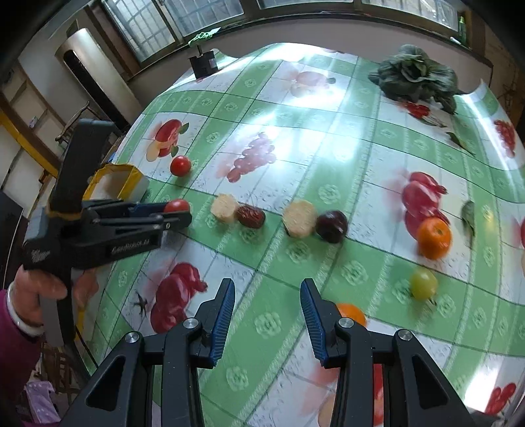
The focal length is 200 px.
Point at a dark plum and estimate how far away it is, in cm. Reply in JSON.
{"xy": [331, 226], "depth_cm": 15.7}
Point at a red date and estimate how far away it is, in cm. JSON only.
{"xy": [251, 216], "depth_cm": 18.8}
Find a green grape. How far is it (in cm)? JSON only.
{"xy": [423, 283], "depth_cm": 11.9}
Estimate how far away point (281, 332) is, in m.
0.153
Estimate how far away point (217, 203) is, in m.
0.209
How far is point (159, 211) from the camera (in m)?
0.213
